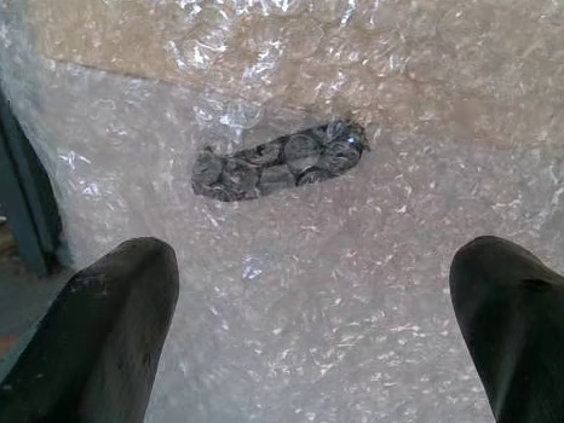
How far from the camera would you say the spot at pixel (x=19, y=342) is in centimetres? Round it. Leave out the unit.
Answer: 6
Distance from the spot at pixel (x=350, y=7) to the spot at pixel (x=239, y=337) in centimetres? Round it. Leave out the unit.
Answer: 12
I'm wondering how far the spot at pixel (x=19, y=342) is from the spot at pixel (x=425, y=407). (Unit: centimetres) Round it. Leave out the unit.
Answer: 16
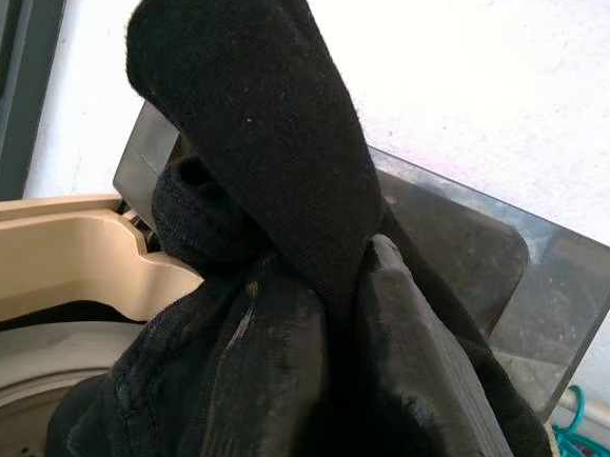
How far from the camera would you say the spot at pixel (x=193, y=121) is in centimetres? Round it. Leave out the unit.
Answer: 7
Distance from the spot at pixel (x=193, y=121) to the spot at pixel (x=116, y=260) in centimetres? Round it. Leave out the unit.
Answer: 39
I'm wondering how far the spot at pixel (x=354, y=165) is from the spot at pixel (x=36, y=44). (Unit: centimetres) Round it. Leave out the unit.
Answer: 78
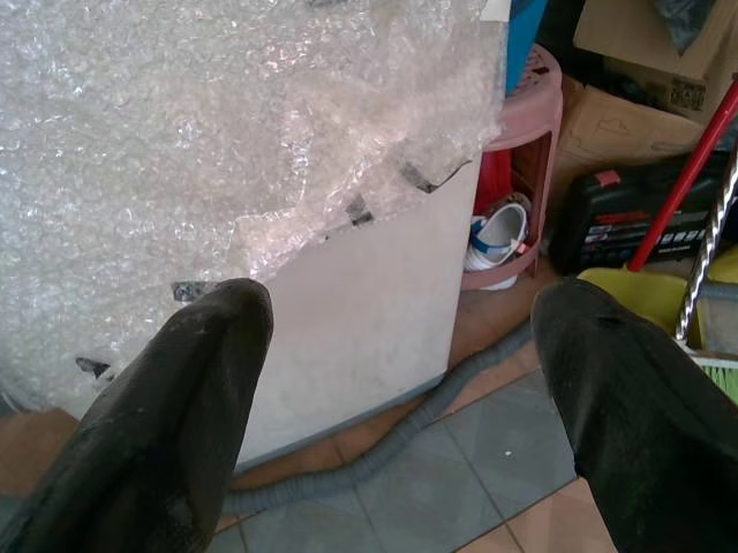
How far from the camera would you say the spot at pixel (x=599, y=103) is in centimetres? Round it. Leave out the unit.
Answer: 86
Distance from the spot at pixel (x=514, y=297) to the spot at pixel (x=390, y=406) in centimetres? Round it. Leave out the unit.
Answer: 35
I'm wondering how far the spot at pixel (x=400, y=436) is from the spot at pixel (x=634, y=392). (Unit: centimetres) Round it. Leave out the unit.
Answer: 81
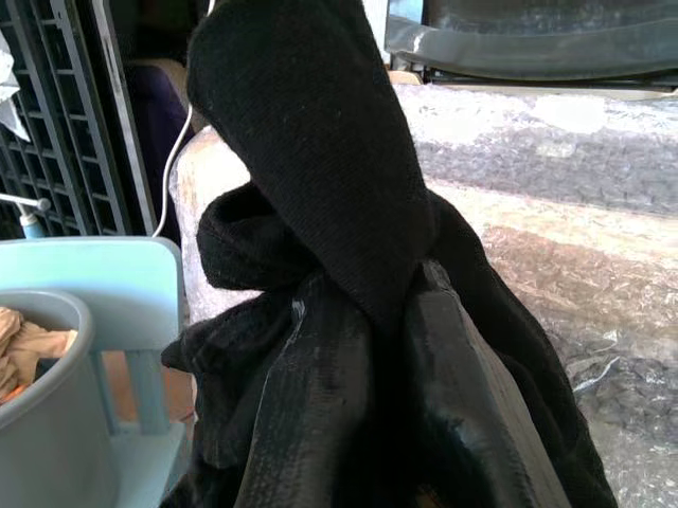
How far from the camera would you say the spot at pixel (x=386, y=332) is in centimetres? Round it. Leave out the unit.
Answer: 7
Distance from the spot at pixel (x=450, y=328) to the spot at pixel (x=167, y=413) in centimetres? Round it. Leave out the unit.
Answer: 76
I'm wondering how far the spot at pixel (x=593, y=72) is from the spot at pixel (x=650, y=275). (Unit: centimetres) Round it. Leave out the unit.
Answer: 41
